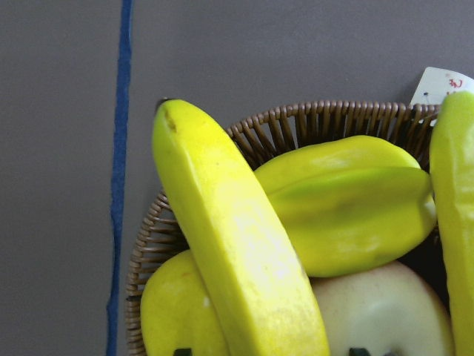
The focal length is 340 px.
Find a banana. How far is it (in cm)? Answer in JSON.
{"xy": [255, 279], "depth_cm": 12.7}
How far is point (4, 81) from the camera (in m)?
0.26
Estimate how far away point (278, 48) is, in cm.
23.4
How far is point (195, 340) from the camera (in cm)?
15.4
